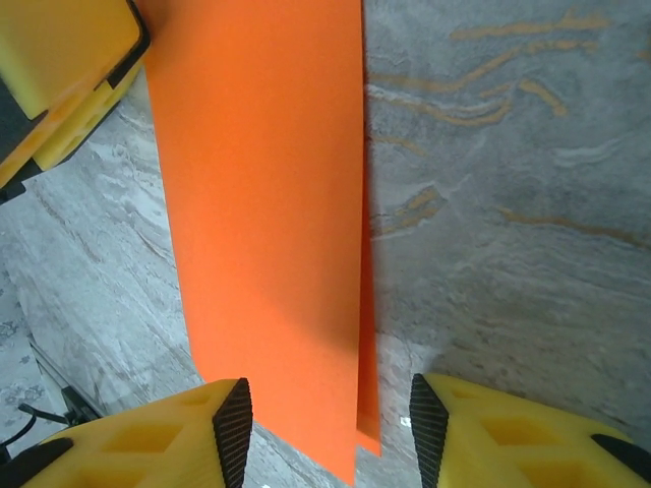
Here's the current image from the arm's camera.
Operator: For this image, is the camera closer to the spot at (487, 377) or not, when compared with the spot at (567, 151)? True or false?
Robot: false
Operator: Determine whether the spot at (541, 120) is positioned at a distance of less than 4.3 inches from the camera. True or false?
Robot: true
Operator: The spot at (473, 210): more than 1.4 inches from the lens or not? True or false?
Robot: true
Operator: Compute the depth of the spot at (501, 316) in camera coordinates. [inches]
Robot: 3.0
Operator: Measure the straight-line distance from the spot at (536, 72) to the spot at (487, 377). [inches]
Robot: 2.3
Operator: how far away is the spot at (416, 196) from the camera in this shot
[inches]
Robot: 3.2
